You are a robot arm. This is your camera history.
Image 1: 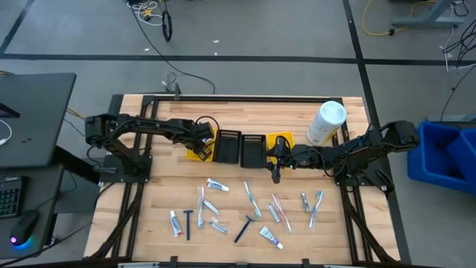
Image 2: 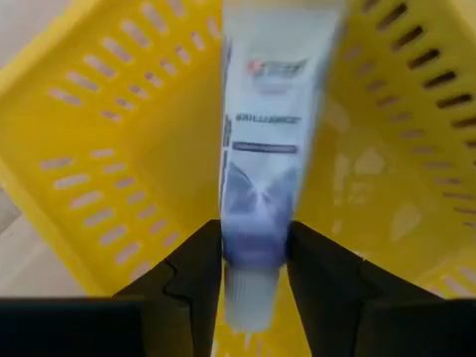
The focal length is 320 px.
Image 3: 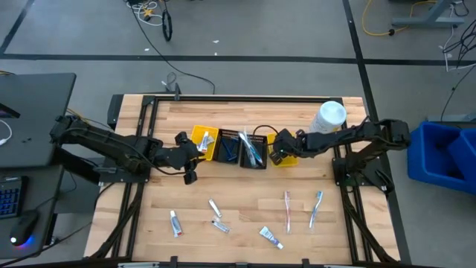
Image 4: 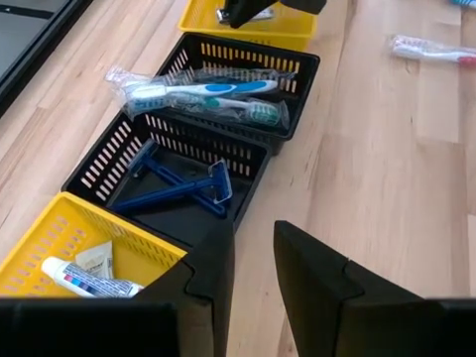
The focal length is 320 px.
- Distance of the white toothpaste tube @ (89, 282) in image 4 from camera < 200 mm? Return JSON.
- {"estimate": false}
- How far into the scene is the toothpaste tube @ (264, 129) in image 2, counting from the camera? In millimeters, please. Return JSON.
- {"estimate_mm": 87}
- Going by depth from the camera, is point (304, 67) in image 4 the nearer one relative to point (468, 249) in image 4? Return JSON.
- {"estimate": false}
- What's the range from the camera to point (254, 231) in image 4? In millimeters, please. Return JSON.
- {"estimate_mm": 299}
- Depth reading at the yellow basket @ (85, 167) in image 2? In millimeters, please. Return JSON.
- {"estimate_mm": 105}
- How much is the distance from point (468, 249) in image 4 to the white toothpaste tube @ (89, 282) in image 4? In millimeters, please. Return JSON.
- {"estimate_mm": 318}
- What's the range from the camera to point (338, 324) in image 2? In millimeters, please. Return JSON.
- {"estimate_mm": 69}
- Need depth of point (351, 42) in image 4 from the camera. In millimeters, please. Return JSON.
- {"estimate_mm": 416}
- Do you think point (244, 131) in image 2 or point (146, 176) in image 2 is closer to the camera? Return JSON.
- {"estimate": "point (244, 131) in image 2"}
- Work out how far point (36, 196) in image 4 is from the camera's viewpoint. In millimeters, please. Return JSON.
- {"estimate_mm": 328}
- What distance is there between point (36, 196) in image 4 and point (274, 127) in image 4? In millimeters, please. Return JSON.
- {"estimate_mm": 262}
